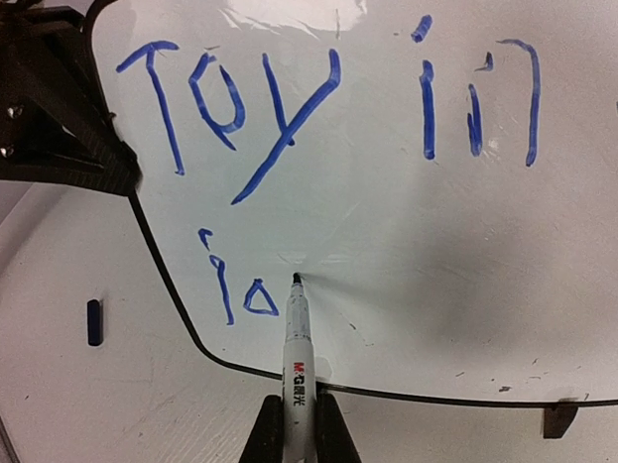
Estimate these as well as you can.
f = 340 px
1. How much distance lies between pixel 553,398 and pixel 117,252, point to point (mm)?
381 millimeters.
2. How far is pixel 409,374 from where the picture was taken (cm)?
16.7 centimeters.
